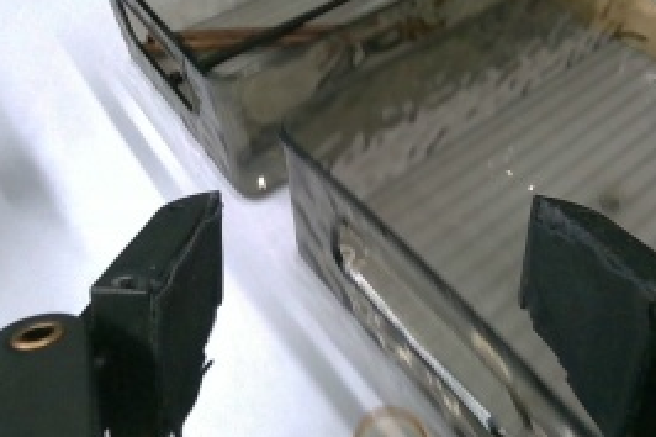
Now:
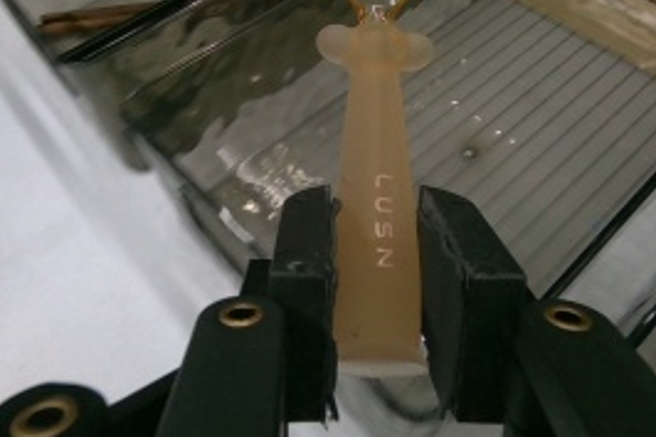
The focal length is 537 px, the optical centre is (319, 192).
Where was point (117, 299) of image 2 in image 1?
[230, 333]
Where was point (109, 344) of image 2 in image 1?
[223, 382]
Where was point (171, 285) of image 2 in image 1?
[292, 324]
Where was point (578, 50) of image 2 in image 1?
out of view
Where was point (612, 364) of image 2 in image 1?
on the gripper
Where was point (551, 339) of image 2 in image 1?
on the gripper
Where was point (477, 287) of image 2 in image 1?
on the gripper
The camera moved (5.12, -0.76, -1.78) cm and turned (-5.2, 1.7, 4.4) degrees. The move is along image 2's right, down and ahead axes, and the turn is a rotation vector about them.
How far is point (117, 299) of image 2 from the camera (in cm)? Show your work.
Match in image 1: (230, 333)
Lens distortion: small
Corrected for the turn = (230, 333) rotated by (5.2, -1.7, -4.4) degrees = (225, 289)
Parallax in x = 225 − 117 = 108 px
Pixels from centre = 225 − 319 = -94 px
Depth = (focal length × move right − pixels from centre × move ahead) ÷ parallax = (537 × 5.12 − (-94) × (-1.78)) ÷ 108 = (2749.44 − 167.32) ÷ 108 = 2582.12 ÷ 108 = 23.9 cm
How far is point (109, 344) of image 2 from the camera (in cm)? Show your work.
Match in image 1: (223, 382)
Lens distortion: small
Corrected for the turn = (223, 382) rotated by (5.2, -1.7, -4.4) degrees = (222, 337)
Parallax in x = 222 − 109 = 113 px
Pixels from centre = 222 − 319 = -97 px
Depth = (focal length × move right − pixels from centre × move ahead) ÷ parallax = (537 × 5.12 − (-97) × (-1.78)) ÷ 113 = (2749.44 − 172.66) ÷ 113 = 2576.78 ÷ 113 = 22.8 cm
